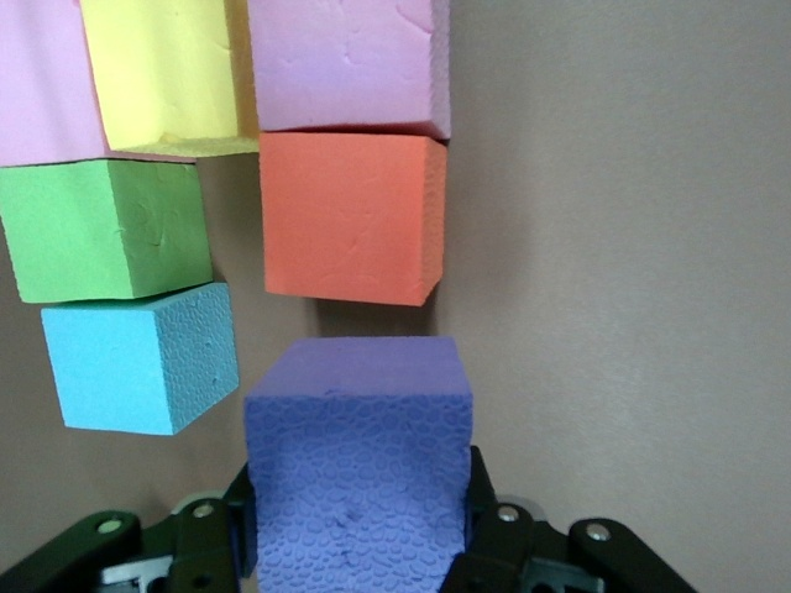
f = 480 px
To make space for a caption beside the yellow block near (171,62), away from the pink block near (361,64), should the image be padded on the left or right edge?
left
Suppose the yellow block near (171,62) was accidentally set down in the blue block near (359,423)'s spot. To return it, should it go right or left in this view?
left
If you index the photo as a matrix with rows counted from the top, does the blue block near (359,423) sit in an earlier row than the yellow block near (171,62)?
no
